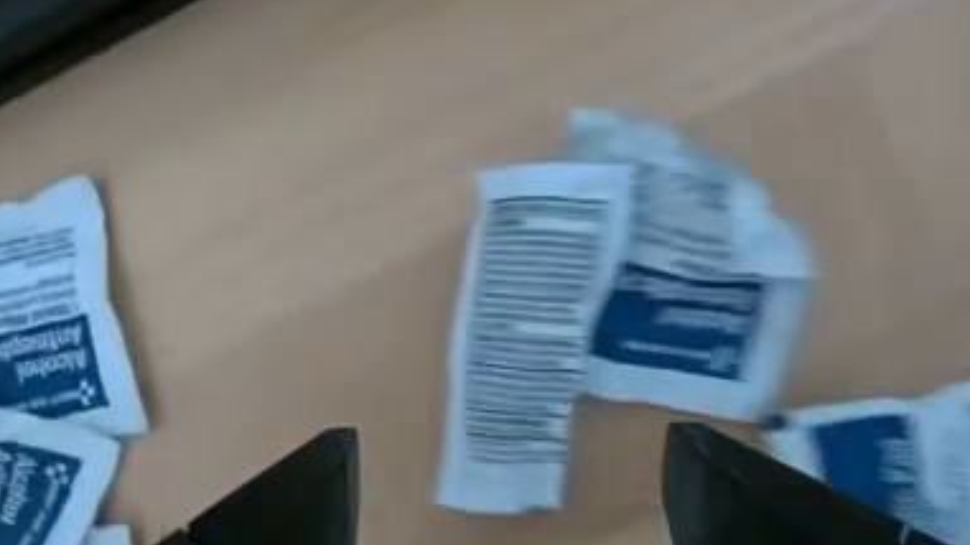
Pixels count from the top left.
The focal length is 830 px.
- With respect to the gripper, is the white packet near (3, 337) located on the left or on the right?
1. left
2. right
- 1.
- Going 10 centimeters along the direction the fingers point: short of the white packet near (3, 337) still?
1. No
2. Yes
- 1.
